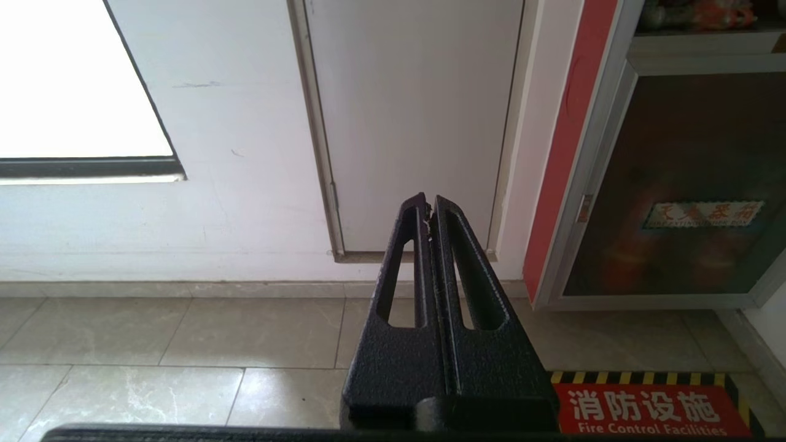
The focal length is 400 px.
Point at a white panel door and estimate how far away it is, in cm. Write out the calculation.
Pixel: (417, 110)
Opposite edges: (324, 126), (504, 126)
Size in pixels = 504 - 324 = 180 px
Real size ≈ 49.8 cm
Distance = focal length · real size / size in pixels = 400 · 49.8 / 180 = 110.7 cm
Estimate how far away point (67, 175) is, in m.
1.250
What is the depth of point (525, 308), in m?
1.459
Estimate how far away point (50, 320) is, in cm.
150.0
